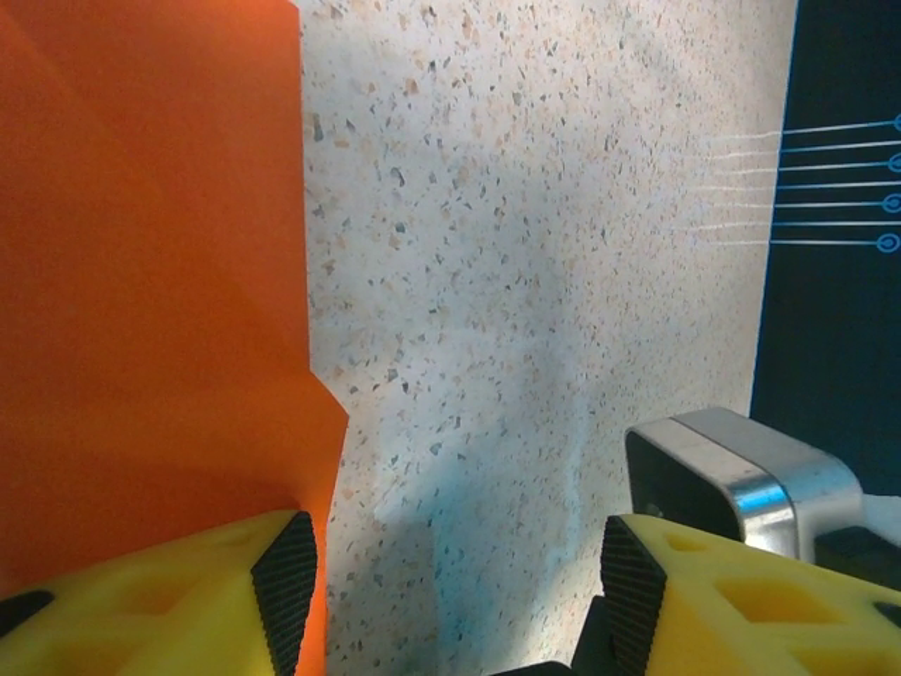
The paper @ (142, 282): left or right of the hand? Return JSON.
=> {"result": "left"}
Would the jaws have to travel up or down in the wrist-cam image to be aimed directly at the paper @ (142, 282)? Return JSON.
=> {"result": "up"}
